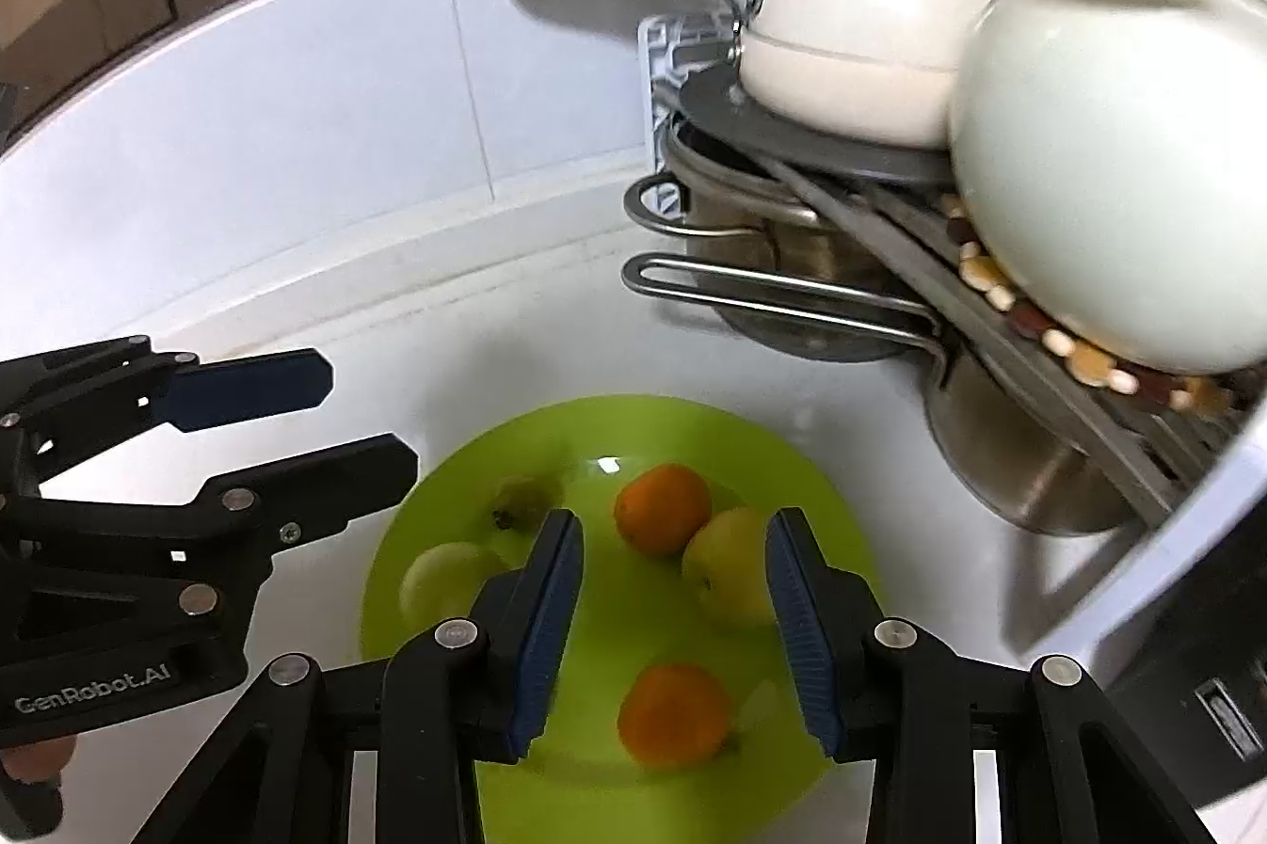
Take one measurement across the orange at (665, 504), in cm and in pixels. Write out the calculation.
Physical span ≈ 4.1 cm
Edges: (630, 545), (694, 471)
Span in the image = √((694 - 630)² + (545 - 471)²) = 98 px
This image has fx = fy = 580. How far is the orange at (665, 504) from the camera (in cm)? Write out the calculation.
Depth = focal length · physical span / span in the image = 580 · 4.1 / 98 = 24.3 cm
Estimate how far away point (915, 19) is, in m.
0.206
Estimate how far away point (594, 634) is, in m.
0.225
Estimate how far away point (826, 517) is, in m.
0.245
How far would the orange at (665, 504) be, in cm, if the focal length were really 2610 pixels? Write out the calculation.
Depth = focal length · physical span / span in the image = 2610 · 4.1 / 98 = 109.2 cm
